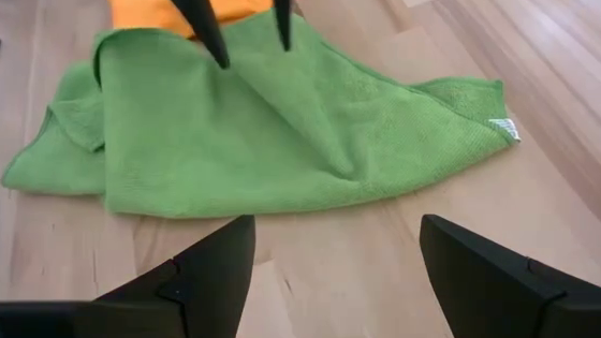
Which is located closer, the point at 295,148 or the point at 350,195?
the point at 350,195

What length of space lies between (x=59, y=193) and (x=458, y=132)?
12.08 inches

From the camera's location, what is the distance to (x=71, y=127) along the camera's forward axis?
0.983 feet

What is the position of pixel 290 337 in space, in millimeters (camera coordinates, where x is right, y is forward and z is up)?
(-6, 206, -100)

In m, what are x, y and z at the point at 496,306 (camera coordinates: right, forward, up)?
(0.041, 0.071, -0.029)

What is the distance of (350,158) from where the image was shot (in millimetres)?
256

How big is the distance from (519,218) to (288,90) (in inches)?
7.31

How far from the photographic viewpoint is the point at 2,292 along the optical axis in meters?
0.247

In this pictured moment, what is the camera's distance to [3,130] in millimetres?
320

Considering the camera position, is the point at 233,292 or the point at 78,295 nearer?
the point at 233,292

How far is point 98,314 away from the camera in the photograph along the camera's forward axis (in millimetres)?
39

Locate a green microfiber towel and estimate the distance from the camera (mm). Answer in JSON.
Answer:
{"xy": [250, 146], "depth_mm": 274}

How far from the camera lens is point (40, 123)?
31.8 centimetres

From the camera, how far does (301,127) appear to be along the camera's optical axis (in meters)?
0.265

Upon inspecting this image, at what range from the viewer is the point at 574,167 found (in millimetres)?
228

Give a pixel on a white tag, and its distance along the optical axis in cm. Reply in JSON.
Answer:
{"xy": [507, 129], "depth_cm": 24.5}

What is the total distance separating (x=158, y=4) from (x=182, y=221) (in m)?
0.221

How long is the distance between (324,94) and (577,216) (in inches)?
7.69

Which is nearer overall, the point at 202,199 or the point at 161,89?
the point at 202,199
